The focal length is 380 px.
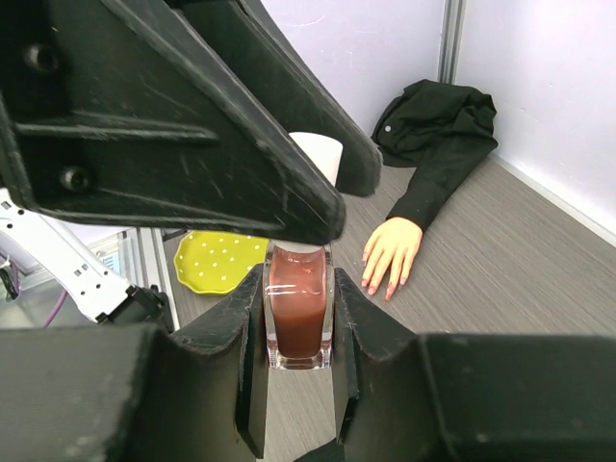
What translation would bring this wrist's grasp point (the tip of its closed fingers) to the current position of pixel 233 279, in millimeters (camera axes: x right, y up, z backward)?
(-132, -69, -521)

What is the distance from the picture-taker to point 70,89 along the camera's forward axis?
0.304ft

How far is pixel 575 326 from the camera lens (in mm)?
533

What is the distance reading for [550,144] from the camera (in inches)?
27.68

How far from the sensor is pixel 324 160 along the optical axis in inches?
4.00

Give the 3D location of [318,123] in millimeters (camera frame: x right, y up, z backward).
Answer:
(3, 33, -116)

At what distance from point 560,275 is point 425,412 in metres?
0.676

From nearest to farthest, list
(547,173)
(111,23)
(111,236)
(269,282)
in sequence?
(111,23)
(269,282)
(547,173)
(111,236)

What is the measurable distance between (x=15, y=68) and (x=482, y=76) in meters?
0.876

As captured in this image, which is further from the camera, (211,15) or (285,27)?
(285,27)

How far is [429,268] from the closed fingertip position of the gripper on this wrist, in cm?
53.2

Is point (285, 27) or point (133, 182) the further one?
point (285, 27)

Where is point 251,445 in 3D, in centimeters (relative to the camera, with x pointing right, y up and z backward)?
(-1.3, -4.8, -8.4)

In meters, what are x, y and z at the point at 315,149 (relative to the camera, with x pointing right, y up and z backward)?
(0.002, 0.022, -0.101)

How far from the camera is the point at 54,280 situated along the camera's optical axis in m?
0.741

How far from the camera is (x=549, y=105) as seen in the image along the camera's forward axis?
2.206 feet

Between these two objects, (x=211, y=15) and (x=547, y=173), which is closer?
(x=211, y=15)

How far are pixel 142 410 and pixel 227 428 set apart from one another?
3.6 centimetres

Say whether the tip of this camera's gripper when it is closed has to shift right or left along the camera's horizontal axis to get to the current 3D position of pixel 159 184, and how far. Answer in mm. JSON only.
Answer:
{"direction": "left", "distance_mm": 36}

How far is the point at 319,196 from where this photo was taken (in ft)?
0.288

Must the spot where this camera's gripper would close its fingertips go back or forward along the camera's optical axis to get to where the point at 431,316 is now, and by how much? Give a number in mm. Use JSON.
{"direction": "forward", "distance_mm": 427}

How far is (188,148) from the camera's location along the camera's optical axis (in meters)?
0.090

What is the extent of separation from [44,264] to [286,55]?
0.450m

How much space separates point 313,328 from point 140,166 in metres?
0.064

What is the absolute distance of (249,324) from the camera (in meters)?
0.087

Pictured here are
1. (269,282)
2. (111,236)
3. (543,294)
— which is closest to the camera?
(269,282)

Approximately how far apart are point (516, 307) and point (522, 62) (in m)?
0.454
